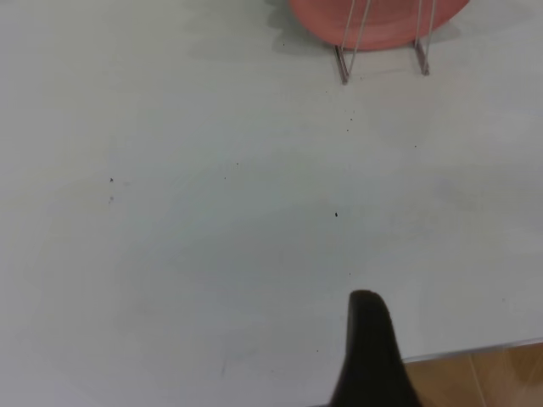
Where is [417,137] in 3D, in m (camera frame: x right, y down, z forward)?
(0.135, -0.069, 0.502)

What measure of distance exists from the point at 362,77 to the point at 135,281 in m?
0.304

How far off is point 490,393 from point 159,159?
0.352 m

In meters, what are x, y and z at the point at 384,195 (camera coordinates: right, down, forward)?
(0.098, -0.013, 0.475)

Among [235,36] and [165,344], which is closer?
[165,344]

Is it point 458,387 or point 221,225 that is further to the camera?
point 221,225

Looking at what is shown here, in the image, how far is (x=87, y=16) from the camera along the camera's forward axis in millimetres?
598

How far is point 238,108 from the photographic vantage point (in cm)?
53.0

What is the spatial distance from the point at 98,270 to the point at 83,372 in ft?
0.284

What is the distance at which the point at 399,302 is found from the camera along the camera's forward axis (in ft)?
1.406

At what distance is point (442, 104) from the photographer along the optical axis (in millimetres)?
519

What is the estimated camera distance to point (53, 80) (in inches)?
22.01

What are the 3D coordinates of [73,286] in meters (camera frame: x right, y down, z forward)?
(-0.175, 0.066, 0.450)

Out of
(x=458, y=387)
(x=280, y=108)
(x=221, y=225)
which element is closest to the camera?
(x=458, y=387)

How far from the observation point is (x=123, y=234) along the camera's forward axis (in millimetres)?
470

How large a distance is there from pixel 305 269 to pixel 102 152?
23.4 cm

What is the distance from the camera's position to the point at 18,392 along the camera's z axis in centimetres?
41.1

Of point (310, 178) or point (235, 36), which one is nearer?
point (310, 178)

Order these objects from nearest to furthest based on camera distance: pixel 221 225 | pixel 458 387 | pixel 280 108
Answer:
pixel 458 387, pixel 221 225, pixel 280 108

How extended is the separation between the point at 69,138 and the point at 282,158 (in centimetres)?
21.4

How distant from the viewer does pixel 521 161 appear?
0.483 meters

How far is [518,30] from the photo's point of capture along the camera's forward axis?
22.05 inches

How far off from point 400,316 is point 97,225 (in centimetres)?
27.9
